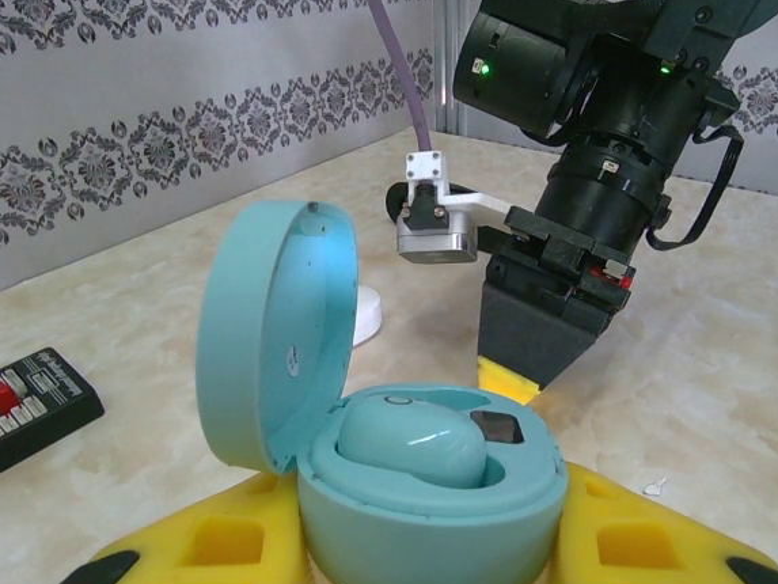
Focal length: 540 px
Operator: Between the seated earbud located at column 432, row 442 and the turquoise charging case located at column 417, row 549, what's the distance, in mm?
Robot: ~14 millimeters
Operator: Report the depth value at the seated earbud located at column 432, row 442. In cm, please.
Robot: ~7.1 centimeters
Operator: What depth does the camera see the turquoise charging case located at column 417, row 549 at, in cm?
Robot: ~6.2 centimeters
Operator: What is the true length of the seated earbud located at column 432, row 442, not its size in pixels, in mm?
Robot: ~21 millimeters
